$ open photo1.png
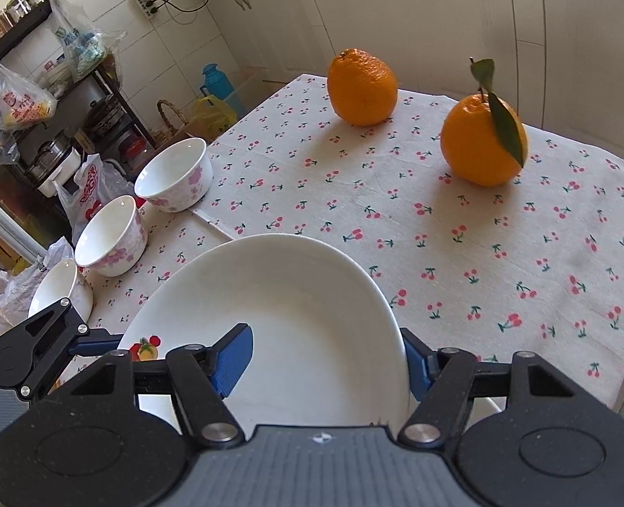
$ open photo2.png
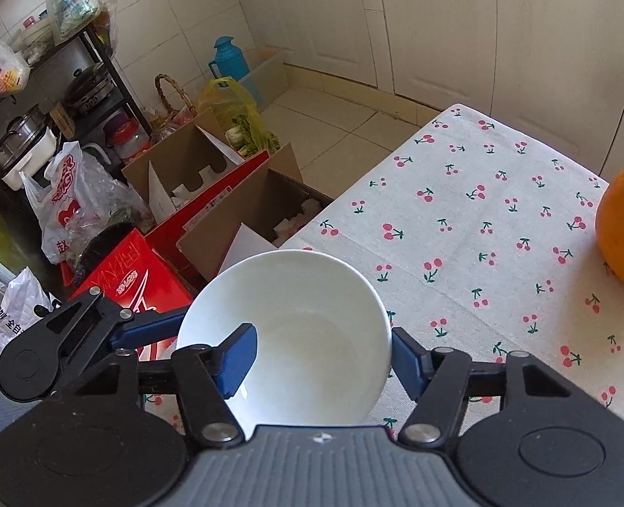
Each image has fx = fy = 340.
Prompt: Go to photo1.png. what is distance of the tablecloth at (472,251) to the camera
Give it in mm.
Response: 253

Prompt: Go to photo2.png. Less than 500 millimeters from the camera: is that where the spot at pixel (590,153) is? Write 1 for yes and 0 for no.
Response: 0

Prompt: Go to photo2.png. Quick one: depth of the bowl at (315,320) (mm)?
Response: 170

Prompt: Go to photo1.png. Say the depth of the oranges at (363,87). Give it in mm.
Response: 339

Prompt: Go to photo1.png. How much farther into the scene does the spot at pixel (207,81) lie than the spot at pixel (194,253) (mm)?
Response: 1215

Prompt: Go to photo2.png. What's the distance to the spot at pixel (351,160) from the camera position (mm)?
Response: 1148

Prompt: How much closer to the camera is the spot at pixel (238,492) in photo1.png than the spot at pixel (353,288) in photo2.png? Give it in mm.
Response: 113

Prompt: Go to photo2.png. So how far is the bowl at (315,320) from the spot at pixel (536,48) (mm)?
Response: 870

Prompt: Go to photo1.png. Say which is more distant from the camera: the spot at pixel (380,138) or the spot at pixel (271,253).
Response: spot at pixel (380,138)

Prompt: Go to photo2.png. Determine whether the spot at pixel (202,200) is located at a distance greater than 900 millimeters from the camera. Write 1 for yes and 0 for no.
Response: 0

